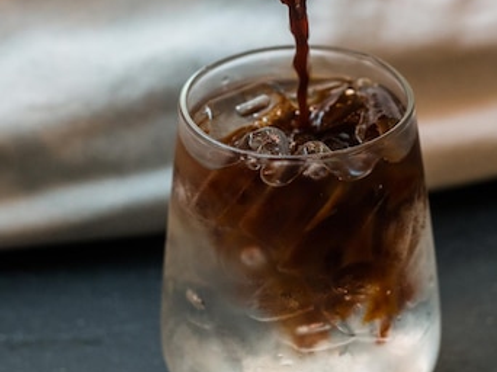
The camera's distance to the surface at (362, 295) comes out to 0.45 m.
The camera's distance to the clear glass tumbler at pixel (298, 249) comes out to 0.44 m.
The camera's distance to the glass rim at pixel (294, 156) comes out to 0.44 m.
The camera's distance to the surface at (2, 297) comes out to 0.53 m.
The camera's distance to the surface at (494, 134) comes out to 0.57 m.
The camera's distance to the surface at (209, 333) comes out to 0.46 m.
As the crow flies, the glass rim at pixel (294, 156) to the clear glass tumbler at pixel (298, 249) is 0.03 m.
Straight-line distance, the surface at (362, 295) to the surface at (2, 297): 0.15 m.
